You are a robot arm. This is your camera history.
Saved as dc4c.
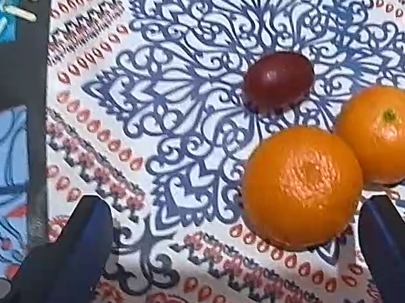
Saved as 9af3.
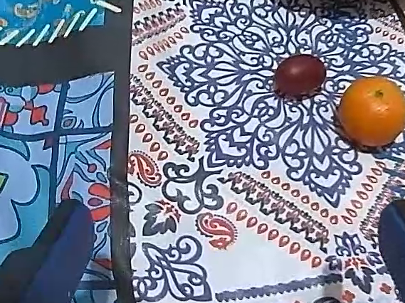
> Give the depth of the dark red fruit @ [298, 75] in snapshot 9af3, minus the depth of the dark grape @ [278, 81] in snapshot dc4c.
5.8 cm
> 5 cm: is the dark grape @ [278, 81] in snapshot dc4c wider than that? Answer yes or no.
no
